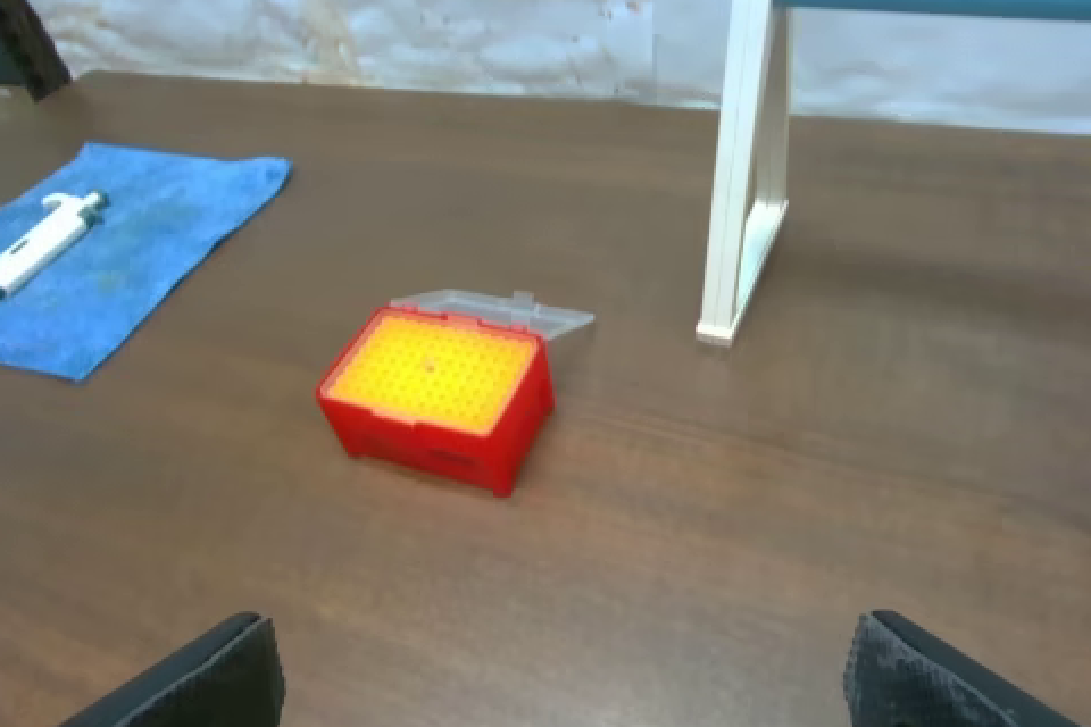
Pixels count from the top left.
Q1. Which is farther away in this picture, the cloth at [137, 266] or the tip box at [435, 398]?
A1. The cloth.

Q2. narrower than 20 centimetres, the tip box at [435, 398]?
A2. Yep.

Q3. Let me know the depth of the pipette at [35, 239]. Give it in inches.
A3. Roughly 28 inches.

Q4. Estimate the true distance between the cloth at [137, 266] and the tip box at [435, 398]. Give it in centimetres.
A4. Roughly 40 centimetres.

